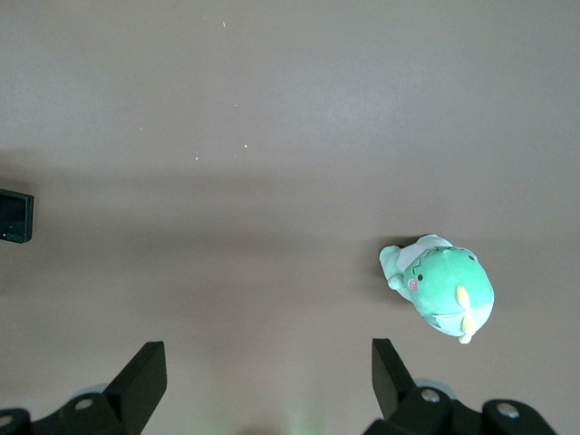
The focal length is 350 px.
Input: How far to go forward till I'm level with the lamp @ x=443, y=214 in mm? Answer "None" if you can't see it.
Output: None
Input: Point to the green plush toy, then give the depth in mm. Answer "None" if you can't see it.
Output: x=442, y=288, 419 millimeters
